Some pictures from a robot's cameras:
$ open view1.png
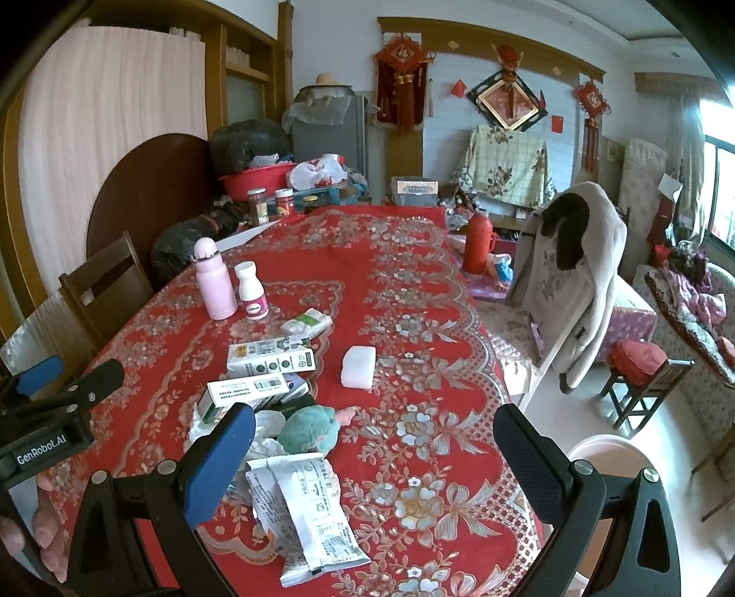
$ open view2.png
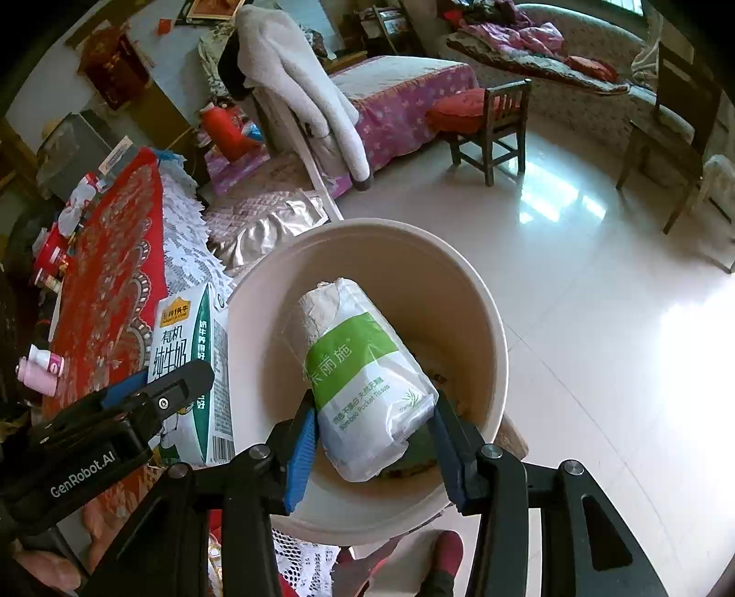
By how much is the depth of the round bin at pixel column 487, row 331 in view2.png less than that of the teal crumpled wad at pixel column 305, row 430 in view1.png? 3.7 inches
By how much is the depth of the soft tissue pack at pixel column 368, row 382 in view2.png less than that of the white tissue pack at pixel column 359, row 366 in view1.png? 10.7 inches
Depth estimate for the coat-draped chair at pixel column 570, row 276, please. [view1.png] 26.1 inches
